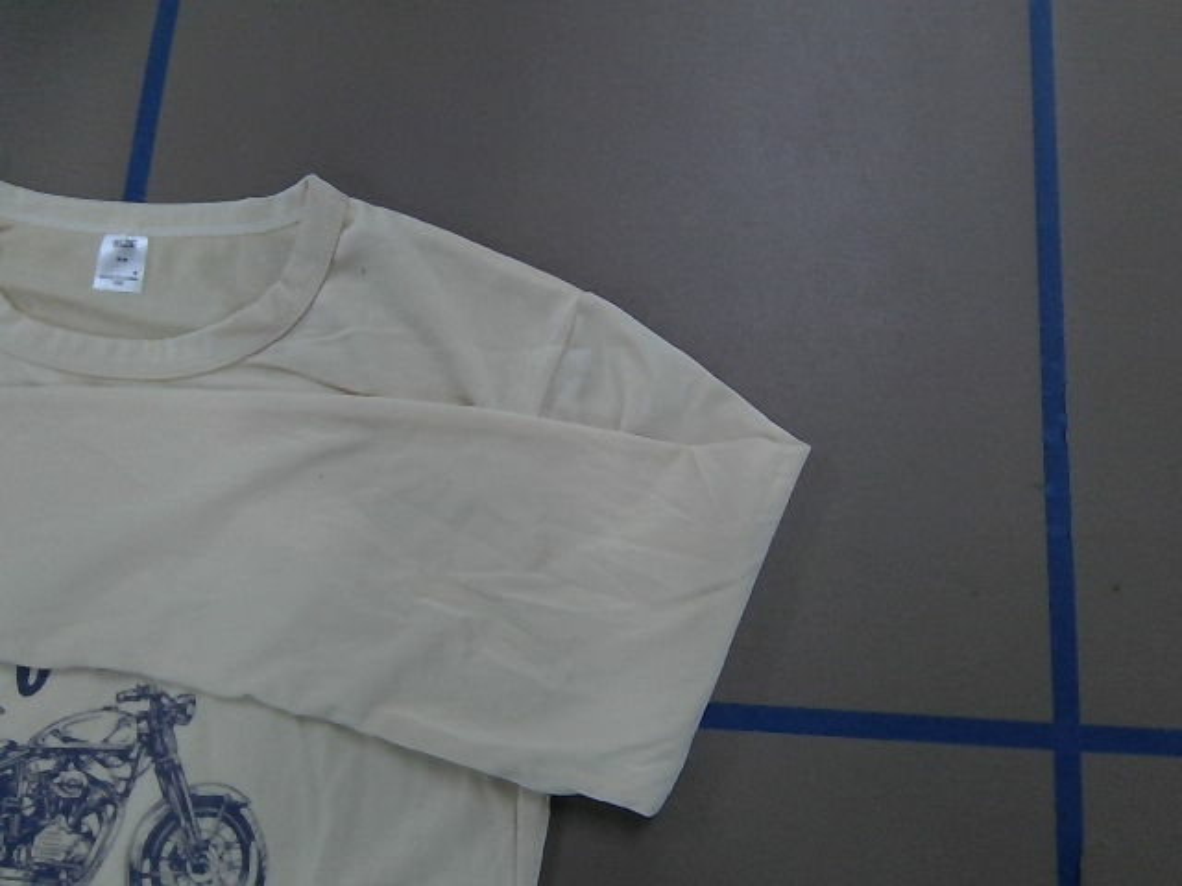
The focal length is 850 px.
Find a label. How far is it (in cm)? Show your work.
Location: (120, 263)
Edges: (117, 290), (124, 235)
Size in pixels = √((124 - 117)² + (290 - 235)²) = 55 px
Physical size ≈ 2.5 cm
Distance from the camera = focal length · physical size / size in pixels = 850 · 2.5 / 55 = 38.6 cm
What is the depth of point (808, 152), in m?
0.372
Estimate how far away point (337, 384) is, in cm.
35.8
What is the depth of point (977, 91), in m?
0.375
